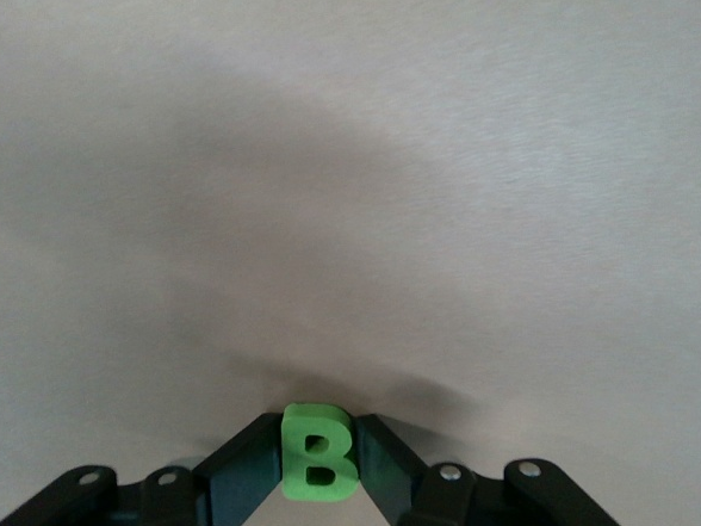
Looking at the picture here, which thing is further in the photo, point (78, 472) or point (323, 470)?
point (323, 470)

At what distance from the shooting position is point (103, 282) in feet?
0.45

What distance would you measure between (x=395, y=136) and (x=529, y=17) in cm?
4.6

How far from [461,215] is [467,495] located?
2.85 inches

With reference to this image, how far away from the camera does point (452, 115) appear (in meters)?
0.13

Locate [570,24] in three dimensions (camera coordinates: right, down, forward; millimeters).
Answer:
(58, -63, 120)

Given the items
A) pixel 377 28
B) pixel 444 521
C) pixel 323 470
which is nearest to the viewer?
pixel 444 521

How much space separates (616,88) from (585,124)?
0.01 m

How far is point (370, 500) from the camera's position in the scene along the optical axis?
155 millimetres

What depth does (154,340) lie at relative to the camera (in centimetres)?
14.3

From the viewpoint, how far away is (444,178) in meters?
0.13

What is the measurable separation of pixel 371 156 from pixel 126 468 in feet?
0.43

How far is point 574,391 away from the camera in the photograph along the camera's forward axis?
145 millimetres

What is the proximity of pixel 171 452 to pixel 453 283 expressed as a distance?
4.24 inches

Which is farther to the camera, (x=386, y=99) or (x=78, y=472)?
(x=386, y=99)

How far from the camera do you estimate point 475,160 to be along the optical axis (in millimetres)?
129

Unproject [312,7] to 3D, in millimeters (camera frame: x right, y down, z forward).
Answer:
(-10, -67, 120)

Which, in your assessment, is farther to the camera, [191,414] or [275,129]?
[191,414]

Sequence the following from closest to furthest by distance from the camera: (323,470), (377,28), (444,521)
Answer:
1. (444,521)
2. (377,28)
3. (323,470)

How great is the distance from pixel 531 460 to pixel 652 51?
0.11 meters

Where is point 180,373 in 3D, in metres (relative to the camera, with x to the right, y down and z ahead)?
(-0.054, 0.035, 0.145)

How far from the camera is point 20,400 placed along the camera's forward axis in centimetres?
14.8

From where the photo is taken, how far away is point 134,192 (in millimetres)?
132
